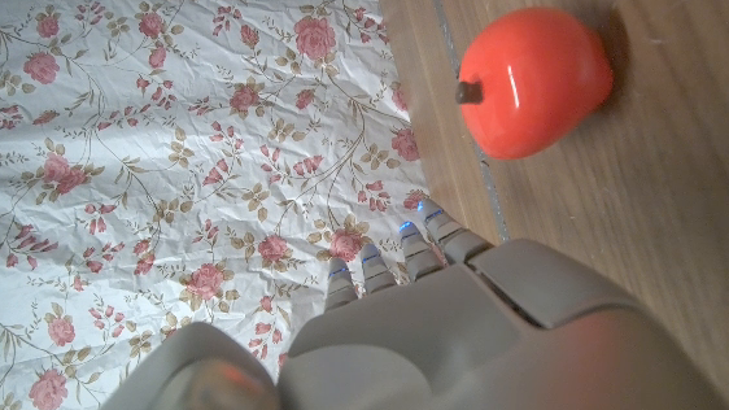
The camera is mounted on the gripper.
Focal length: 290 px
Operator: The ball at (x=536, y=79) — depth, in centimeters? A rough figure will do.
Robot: 11
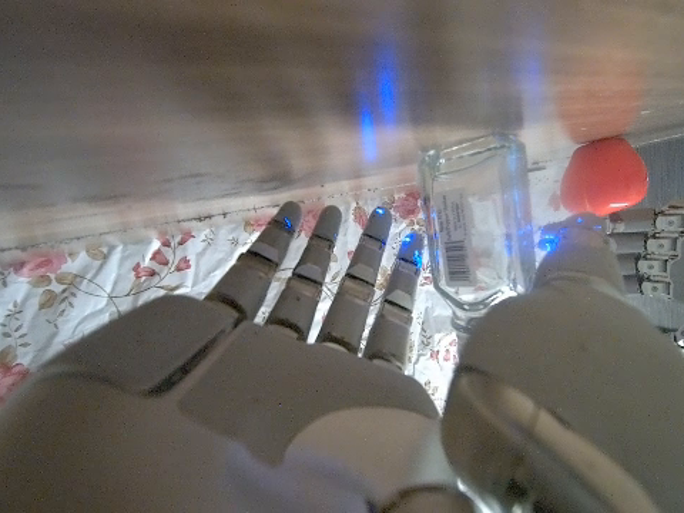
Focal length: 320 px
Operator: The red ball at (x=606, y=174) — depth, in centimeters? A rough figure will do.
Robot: 24
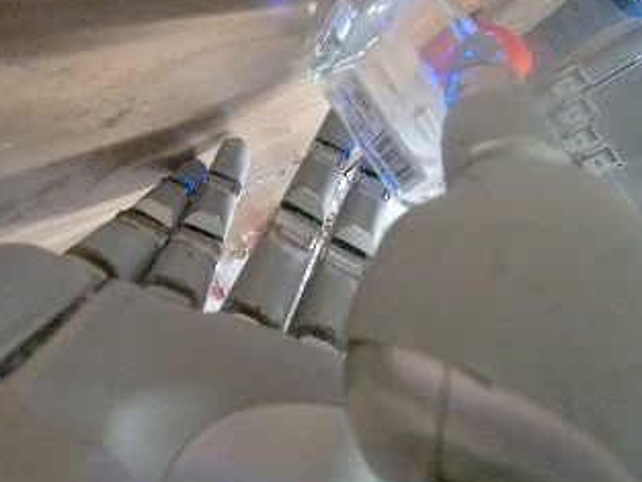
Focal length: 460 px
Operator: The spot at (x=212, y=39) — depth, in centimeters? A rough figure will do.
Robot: 11
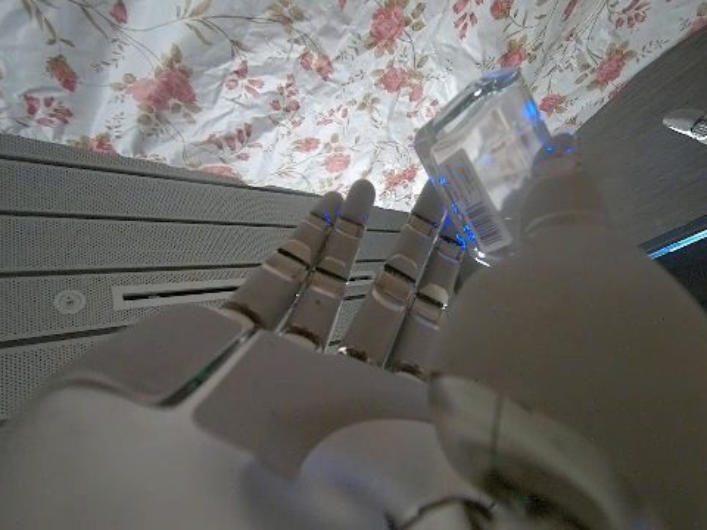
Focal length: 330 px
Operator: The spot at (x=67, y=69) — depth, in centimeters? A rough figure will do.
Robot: 49
